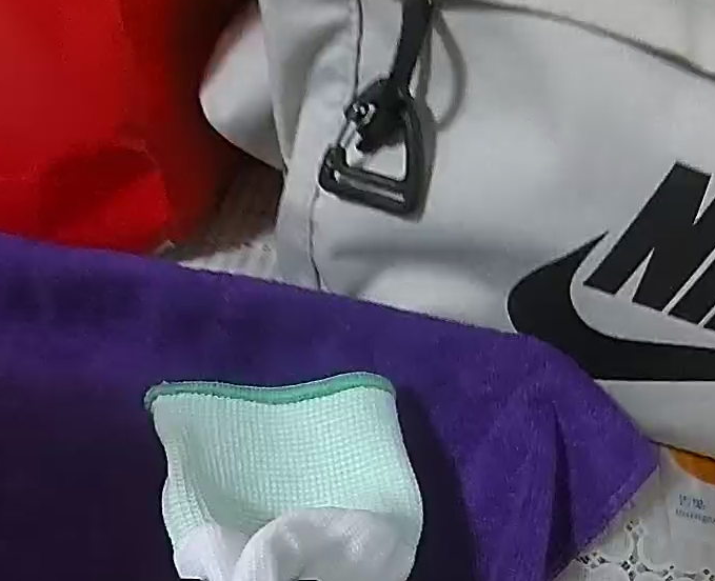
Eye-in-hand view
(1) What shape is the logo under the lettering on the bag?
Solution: A curved swoosh, like a tick
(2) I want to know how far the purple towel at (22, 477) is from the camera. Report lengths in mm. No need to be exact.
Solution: ~187 millimetres.
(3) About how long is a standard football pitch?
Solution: About 105 metres
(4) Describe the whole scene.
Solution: A purple towel is spread across the front, with a white and pale green knitted item resting on it. Behind it are a light grey bag with a black Nike logo and a hanging black clip, and something bright red on the left. A bit of white lacy material shows at the lower right.
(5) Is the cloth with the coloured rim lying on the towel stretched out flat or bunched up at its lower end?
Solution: It is bunched up at its lower end.
